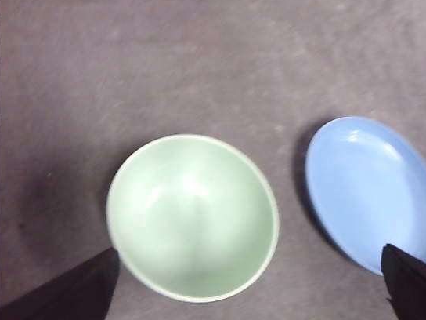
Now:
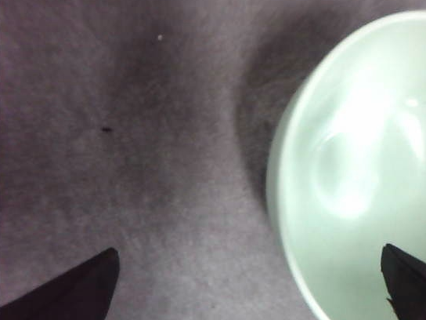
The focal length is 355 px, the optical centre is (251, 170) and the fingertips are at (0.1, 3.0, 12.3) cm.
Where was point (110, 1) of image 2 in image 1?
[19, 162]
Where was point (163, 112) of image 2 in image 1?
[54, 211]
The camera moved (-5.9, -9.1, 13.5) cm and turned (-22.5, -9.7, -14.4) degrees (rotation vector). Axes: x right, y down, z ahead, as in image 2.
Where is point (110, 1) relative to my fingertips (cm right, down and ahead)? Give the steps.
Same point in image 1: (19, 162)
Lens distortion: small
With the camera's turn undone = (19, 162) rotated by (22.5, 9.7, 14.4) degrees = (102, -32)
Shift in y = -32 - 1 = -33 px
Pixels from centre = -32 - 170 = -202 px
Depth = (focal length × move down - pixels from centre × move ahead) / shift = (355 × (-9.1) - (-202) × 13.5) / (-33) = (-3230.5 - (-2727)) / (-33) = -503.5 / (-33) = 15.3 cm
Right of the camera = (x - centre x) × depth / focal length = (110 - 251) × 15.3 / 355 = -6.1 cm
Down from the camera = (y - centre y) × depth / focal length = (1 - 170) × 15.3 / 355 = -7.3 cm
From the fingertips = (right, down, depth) - fingertips = (-6.1, -7.3, 15.3) - (0.1, 3.0, 12.3) = (-6.2, -10.3, 3.0) cm
If I closed now, would that point be between the fingertips? no
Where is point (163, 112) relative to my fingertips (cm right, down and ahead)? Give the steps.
Same point in image 1: (54, 211)
Lens distortion: small
With the camera's turn undone = (54, 211) rotated by (22.5, 9.7, 14.4) degrees = (131, 29)
Shift in y = 29 - 112 = -83 px
Pixels from centre = 29 - 170 = -141 px
Depth = (focal length × move down - pixels from centre × move ahead) / shift = (355 × (-9.1) - (-141) × 13.5) / (-83) = (-3230.5 - (-1903.5)) / (-83) = -1327 / (-83) = 16.0 cm
Right of the camera = (x - centre x) × depth / focal length = (163 - 251) × 16.0 / 355 = -4.0 cm
Down from the camera = (y - centre y) × depth / focal length = (112 - 170) × 16.0 / 355 = -2.6 cm
From the fingertips = (right, down, depth) - fingertips = (-4.0, -2.6, 16.0) - (0.1, 3.0, 12.3) = (-4.1, -5.6, 3.7) cm
If I closed now, would that point be between the fingertips? no
